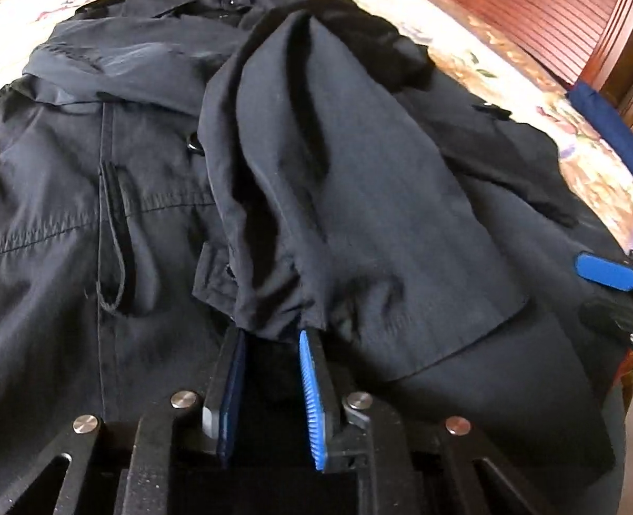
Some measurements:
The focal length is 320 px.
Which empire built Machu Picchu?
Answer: The Inca Empire
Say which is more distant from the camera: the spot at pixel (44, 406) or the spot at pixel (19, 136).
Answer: spot at pixel (19, 136)
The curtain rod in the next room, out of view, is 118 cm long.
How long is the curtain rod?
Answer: The curtain rod is 118 cm long.
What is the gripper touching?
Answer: The sleeve of a black garment
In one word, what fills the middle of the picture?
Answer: Jacket
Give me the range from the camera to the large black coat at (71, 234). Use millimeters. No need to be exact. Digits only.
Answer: 113
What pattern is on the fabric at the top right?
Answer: A floral print
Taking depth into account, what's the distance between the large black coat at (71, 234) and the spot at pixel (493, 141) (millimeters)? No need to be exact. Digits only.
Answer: 266
